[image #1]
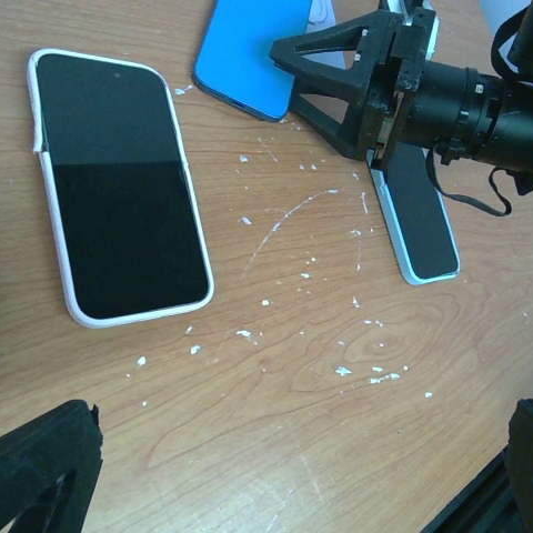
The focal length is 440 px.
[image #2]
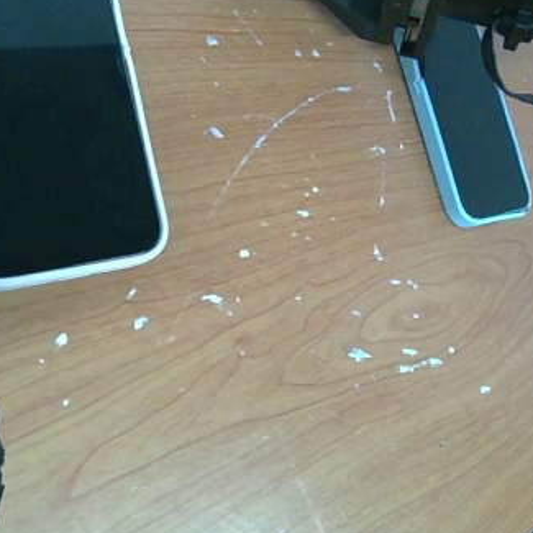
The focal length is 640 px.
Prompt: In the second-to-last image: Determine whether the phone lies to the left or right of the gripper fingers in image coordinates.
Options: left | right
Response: left

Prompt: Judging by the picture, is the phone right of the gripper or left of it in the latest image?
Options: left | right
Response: left

